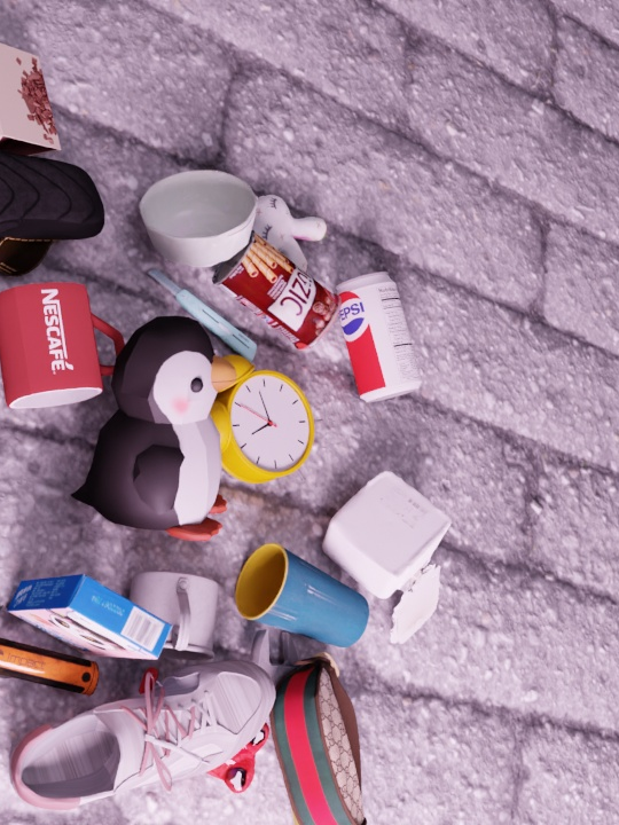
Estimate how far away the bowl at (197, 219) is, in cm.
105.8
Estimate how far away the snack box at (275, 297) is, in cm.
110.0
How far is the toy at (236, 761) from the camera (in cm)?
97.1
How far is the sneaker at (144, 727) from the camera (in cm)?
86.8
